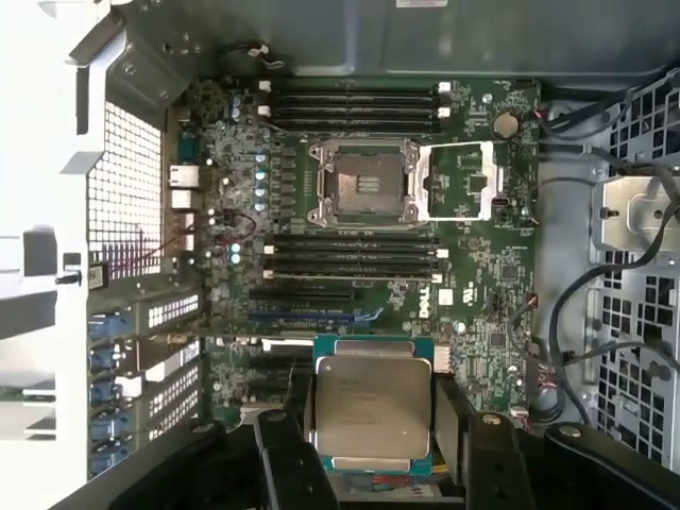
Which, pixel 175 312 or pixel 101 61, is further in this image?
pixel 175 312

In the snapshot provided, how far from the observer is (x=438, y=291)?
36.2 centimetres

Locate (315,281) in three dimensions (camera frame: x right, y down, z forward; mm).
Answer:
(-22, 18, 363)

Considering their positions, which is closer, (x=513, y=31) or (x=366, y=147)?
(x=513, y=31)

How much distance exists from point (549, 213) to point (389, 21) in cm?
21.6

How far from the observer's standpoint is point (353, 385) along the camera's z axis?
0.156 meters

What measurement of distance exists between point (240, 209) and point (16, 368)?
26.8cm

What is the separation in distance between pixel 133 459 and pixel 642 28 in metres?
0.360

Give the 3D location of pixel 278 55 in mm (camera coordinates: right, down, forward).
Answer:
(-49, -160, 327)

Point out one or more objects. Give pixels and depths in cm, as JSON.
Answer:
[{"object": "cpu", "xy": [372, 412], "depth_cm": 15.6}]

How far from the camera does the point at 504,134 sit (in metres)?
0.348

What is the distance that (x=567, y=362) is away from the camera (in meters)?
0.353

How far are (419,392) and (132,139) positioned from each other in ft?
0.826

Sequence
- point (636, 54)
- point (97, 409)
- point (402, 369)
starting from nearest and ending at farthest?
1. point (402, 369)
2. point (97, 409)
3. point (636, 54)

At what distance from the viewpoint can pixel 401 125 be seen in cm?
35.5

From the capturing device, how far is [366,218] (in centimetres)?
35.9

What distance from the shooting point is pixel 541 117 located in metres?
0.331

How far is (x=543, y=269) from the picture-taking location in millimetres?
372
